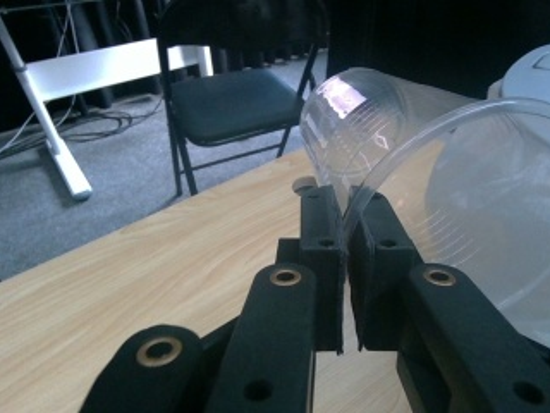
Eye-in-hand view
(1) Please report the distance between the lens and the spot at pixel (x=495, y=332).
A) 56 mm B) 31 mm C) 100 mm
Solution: A
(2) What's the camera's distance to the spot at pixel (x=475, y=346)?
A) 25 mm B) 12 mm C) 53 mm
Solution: C
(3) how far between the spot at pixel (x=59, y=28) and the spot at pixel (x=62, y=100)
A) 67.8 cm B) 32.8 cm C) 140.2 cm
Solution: B
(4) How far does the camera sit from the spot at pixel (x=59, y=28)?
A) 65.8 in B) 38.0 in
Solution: A
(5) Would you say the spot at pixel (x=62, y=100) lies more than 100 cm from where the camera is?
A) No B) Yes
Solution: B
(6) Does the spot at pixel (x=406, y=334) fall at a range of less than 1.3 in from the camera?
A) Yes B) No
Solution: B
